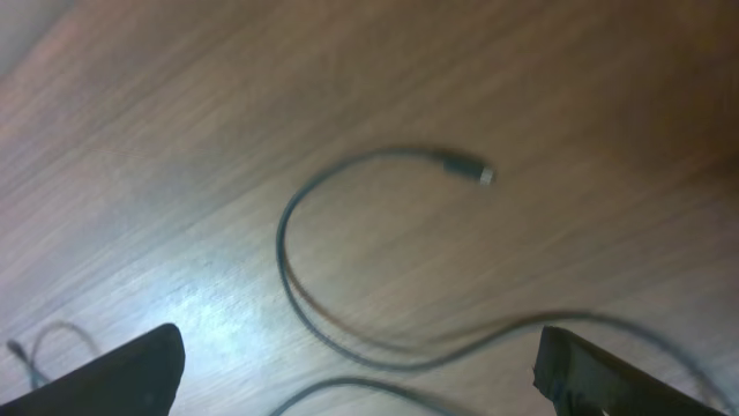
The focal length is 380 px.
(1) What's the distance to the spot at pixel x=151, y=294 from the camera position?
A: 56.2 centimeters B: 31.9 centimeters
Solution: B
(2) How far into the scene is the spot at pixel x=343, y=290, counting from the camera?
A: 56.3 centimeters B: 26.8 centimeters C: 118.1 centimeters D: 12.8 centimeters
Solution: B
(3) Give me the range from the camera to the spot at pixel x=19, y=358.
A: 36.7 centimeters B: 8.4 centimeters C: 4.0 centimeters D: 17.6 centimeters
Solution: A
